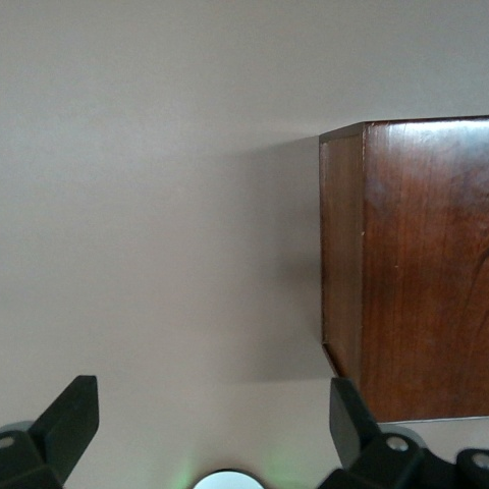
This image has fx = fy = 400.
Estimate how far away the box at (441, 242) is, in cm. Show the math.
Physical size ≈ 33.5 cm
Edges: (439, 120), (444, 416)
Size in the image = √((444 − 439)² + (416 − 120)²) = 296 px
Depth = focal length × physical size ÷ size in the image = 400 × 33.5 ÷ 296 = 45.3 cm
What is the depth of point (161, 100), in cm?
58.7
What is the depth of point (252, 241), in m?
0.632
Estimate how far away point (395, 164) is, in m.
0.402
